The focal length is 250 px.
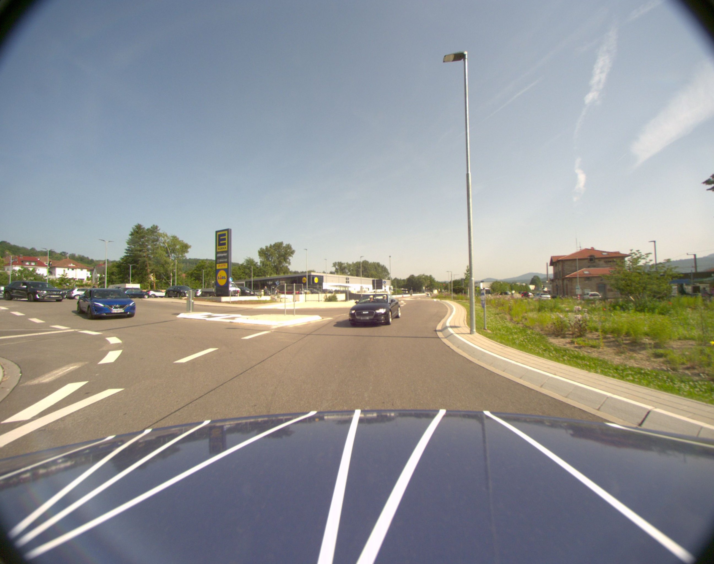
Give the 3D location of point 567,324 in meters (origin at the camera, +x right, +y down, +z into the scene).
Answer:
(6.24, 1.19, 7.47)

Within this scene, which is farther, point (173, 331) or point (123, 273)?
point (123, 273)

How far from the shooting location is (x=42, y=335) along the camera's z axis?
9849 millimetres

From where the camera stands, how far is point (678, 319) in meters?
9.14

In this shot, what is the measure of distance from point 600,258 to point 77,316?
250ft

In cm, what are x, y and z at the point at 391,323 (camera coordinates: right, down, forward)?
(146, 168, 1092)

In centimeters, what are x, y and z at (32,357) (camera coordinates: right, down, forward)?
(-902, 199, 693)

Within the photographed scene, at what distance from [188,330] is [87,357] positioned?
445cm

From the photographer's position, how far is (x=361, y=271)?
45.3 meters

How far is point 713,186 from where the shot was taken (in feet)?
82.0

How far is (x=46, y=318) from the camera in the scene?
1357 cm

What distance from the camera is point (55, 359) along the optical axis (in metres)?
6.63

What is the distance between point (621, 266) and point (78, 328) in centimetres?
2482

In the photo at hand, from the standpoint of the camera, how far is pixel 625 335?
6.14m

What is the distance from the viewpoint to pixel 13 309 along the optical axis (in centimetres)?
1544

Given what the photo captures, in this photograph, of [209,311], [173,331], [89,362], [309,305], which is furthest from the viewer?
[309,305]

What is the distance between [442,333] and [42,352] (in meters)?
12.2

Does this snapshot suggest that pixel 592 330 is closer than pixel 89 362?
No

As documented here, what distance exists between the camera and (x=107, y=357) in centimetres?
679

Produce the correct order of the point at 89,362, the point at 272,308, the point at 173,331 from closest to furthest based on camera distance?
1. the point at 89,362
2. the point at 173,331
3. the point at 272,308

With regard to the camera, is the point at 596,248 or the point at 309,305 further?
the point at 596,248

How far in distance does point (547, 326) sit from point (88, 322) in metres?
21.1

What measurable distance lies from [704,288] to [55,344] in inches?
2103
